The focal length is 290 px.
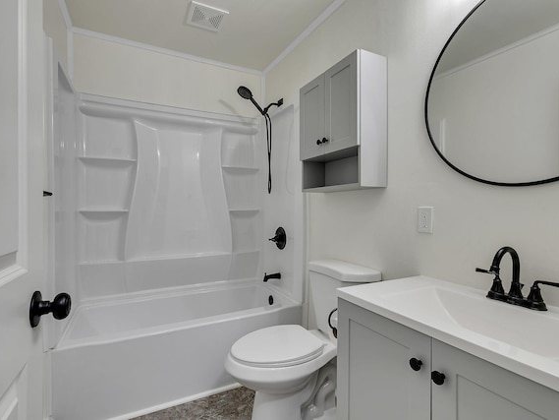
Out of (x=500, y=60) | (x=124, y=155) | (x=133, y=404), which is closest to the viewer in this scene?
(x=500, y=60)

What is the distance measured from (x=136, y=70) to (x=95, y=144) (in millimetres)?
677

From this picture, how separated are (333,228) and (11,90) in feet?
5.35

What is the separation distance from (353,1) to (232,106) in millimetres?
1356

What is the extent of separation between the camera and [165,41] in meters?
2.29

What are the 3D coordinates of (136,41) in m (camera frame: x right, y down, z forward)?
(-1.14, -1.34, 2.30)

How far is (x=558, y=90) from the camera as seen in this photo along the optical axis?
2.94 ft

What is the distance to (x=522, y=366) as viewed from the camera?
0.59 m

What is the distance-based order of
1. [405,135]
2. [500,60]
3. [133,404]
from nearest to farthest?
[500,60] → [405,135] → [133,404]

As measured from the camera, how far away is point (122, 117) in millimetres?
2312

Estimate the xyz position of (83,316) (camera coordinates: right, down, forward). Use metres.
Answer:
(-1.41, 0.77, 2.09)

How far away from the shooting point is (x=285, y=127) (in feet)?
7.93

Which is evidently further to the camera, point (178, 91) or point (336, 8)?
point (178, 91)

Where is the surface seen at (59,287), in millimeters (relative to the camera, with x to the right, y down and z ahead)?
(-1333, 470, 1749)

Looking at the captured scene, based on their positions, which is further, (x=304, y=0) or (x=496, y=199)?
(x=304, y=0)

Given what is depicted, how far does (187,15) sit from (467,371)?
93.7 inches

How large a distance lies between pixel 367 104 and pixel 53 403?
222 centimetres

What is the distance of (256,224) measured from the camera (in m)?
2.86

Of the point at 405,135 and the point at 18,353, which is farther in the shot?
the point at 405,135

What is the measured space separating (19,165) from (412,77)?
1466mm

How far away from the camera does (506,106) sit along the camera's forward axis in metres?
1.02

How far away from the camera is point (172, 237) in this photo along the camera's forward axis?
2.51 meters

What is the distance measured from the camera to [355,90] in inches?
55.3
